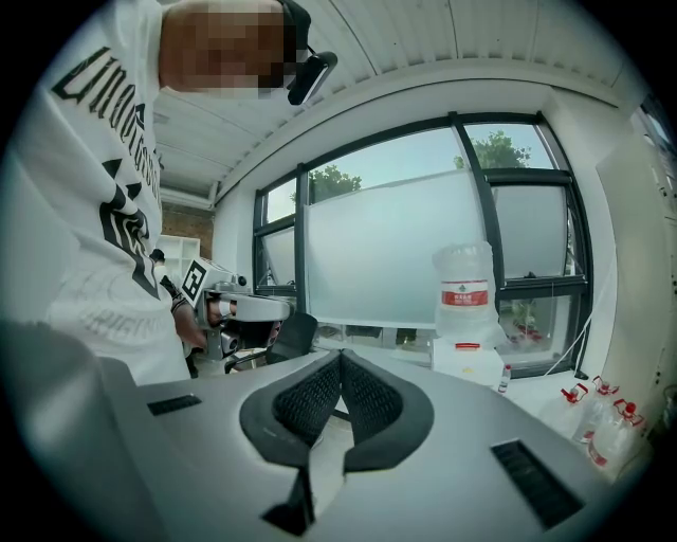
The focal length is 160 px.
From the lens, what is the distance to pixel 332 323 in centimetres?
160.3

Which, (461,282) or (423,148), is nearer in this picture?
(461,282)

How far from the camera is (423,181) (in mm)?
1110

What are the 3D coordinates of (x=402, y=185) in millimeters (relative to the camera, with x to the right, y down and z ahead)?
(515, -711, 1194)

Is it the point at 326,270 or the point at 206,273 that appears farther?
the point at 326,270

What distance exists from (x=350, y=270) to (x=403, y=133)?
1387mm

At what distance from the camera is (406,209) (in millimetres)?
1185

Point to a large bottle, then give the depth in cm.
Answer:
[464, 301], 53.4 cm

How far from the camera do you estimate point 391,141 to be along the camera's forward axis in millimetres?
1236

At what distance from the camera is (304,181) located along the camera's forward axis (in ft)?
5.528

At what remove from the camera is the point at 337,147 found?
57.08 inches

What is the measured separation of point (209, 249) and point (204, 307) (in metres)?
2.964

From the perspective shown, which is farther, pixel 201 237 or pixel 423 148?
pixel 201 237

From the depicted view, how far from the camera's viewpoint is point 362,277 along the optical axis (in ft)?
4.562

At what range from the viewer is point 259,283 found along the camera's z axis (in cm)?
206.9

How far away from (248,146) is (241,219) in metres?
0.962

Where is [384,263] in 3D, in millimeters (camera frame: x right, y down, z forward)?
(360, -63, 1289)

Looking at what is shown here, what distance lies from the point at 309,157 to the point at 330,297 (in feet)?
5.216
